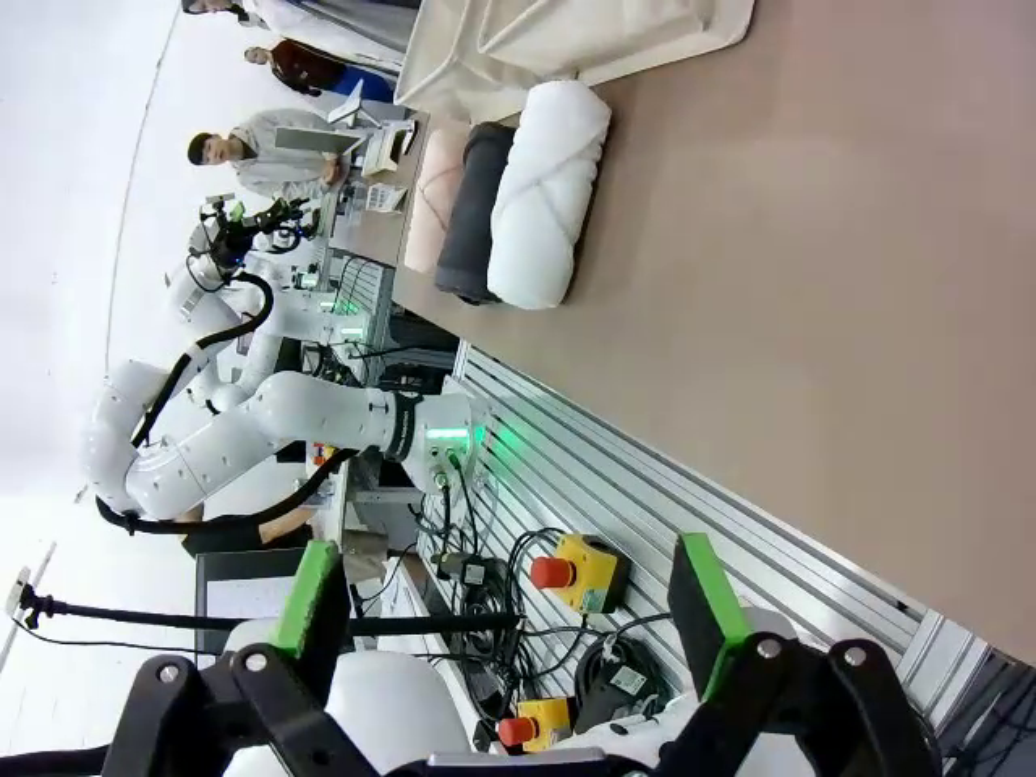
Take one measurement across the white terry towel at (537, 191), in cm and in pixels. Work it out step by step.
True size ≈ 8.3 cm
Endpoints: (501, 182), (588, 204)
Apparent size = √((588 - 501)² + (204 - 182)²) = 90 px
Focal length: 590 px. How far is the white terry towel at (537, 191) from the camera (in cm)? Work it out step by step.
Distance = focal length × true size / apparent size = 590 × 8.3 / 90 = 54.4 cm
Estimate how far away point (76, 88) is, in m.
4.04
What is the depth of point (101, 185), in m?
4.40
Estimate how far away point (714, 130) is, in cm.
39.7
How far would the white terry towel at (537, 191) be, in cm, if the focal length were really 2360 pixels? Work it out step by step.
Distance = focal length × true size / apparent size = 2360 × 8.3 / 90 = 217.6 cm
